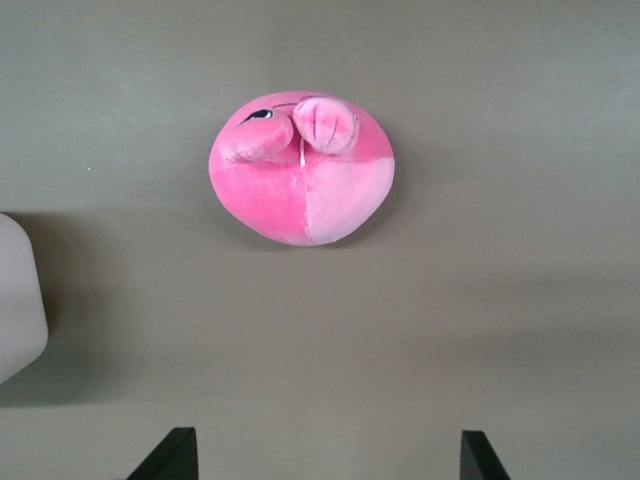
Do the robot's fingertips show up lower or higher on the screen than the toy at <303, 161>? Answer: Lower.
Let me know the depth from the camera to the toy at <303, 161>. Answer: 389 mm.
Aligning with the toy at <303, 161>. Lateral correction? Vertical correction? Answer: 39 mm left, then 134 mm up.
